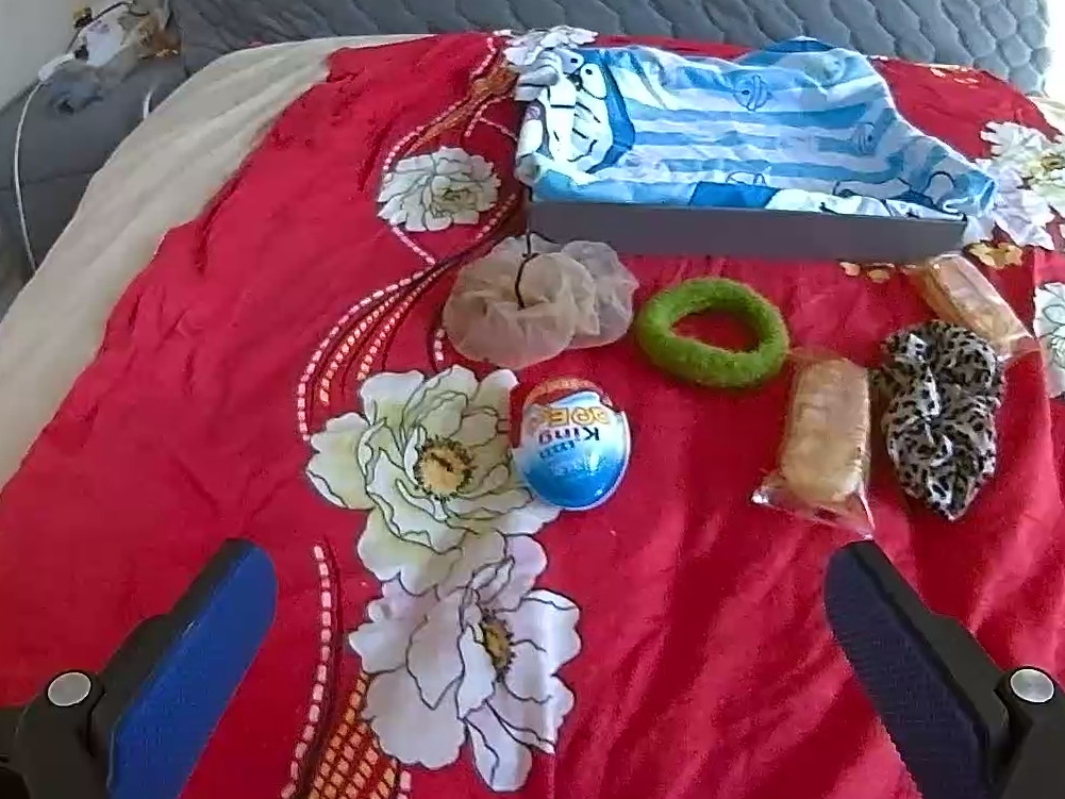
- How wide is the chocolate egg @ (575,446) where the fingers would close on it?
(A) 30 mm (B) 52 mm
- B
